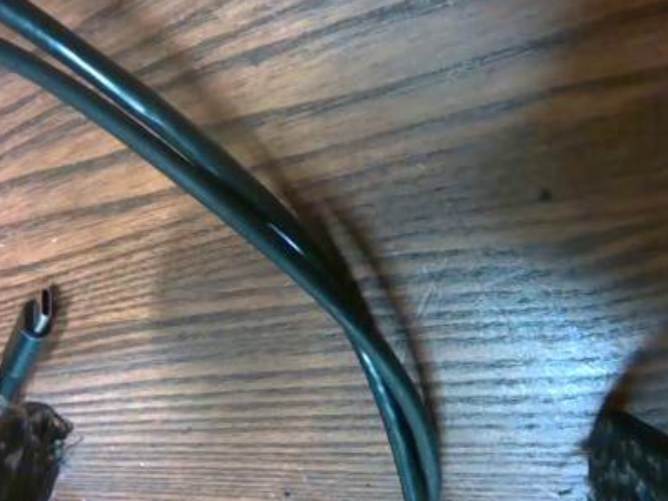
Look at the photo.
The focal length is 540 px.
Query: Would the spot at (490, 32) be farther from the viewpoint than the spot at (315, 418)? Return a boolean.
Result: False
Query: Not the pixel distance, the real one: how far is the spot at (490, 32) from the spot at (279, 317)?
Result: 6.6 cm.
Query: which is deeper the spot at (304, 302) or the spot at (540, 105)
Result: The spot at (304, 302).
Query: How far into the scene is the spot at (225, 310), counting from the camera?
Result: 11.5 cm.
